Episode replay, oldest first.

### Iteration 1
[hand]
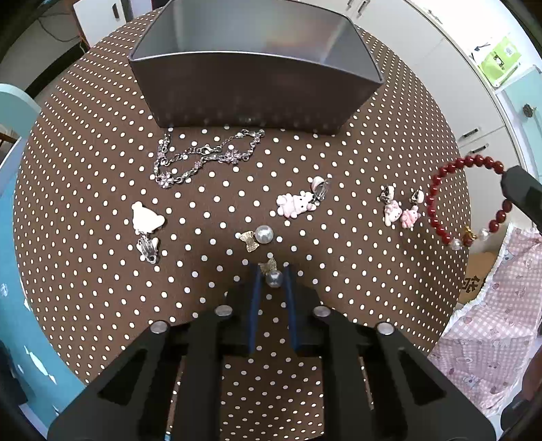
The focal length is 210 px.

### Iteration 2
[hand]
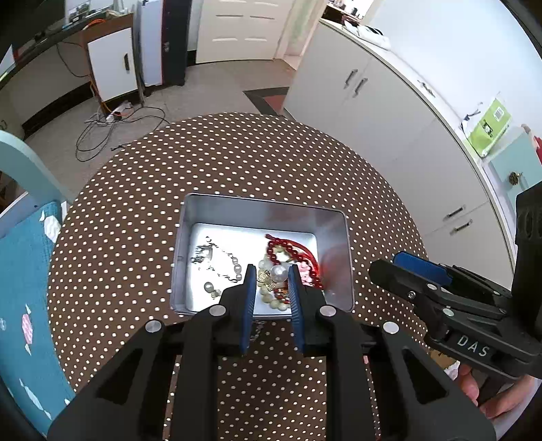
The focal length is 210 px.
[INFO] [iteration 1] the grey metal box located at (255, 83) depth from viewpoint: 3.8 inches

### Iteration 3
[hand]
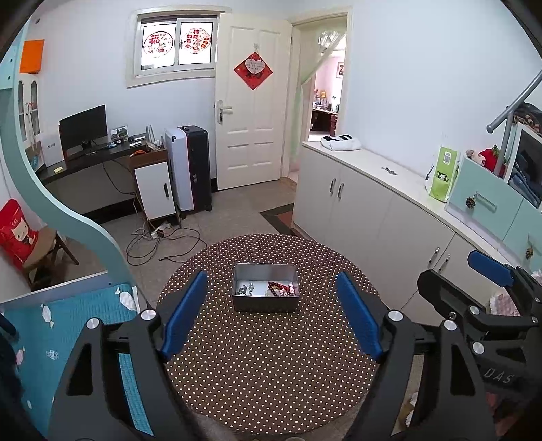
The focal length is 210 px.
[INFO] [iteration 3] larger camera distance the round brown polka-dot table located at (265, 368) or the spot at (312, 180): The spot at (312, 180)
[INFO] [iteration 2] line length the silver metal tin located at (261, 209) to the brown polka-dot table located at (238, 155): 4.6 inches
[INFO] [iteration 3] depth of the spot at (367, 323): 3.1 inches
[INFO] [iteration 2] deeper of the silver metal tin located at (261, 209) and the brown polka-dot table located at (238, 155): The brown polka-dot table
